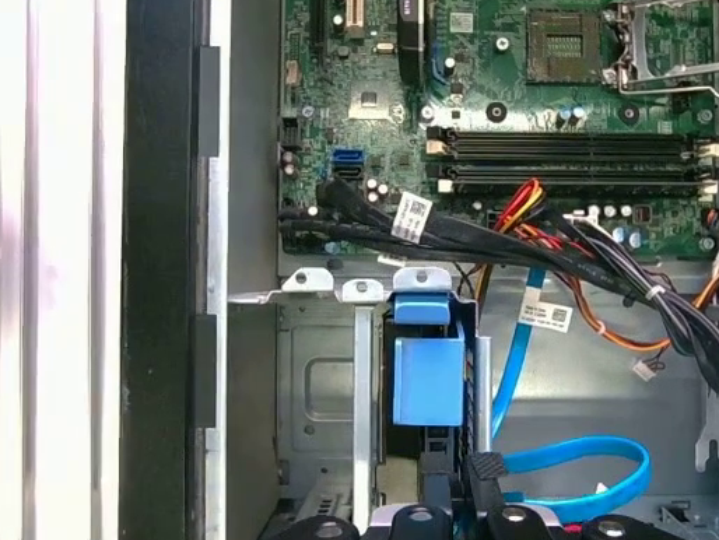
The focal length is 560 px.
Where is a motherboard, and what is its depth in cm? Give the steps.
Position in the image: (537, 79)
Edge pixels: (281, 90), (679, 90)
Size in pixels = 679 - 281 = 398 px
True size ≈ 21.9 cm
Depth = focal length · true size / size in pixels = 560 · 21.9 / 398 = 30.8 cm
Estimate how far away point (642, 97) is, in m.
0.31
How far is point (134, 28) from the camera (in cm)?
15.0
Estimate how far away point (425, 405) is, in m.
0.17
